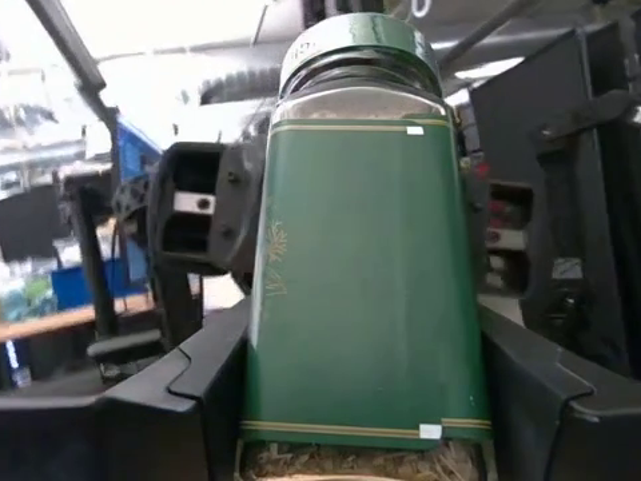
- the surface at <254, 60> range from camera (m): 3.99
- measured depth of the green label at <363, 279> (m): 0.08
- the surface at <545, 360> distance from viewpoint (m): 0.07
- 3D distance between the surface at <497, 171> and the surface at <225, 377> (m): 2.55
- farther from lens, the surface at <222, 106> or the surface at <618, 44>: surface at <222, 106>
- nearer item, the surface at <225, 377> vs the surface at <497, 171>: surface at <225, 377>
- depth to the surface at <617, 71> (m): 1.83
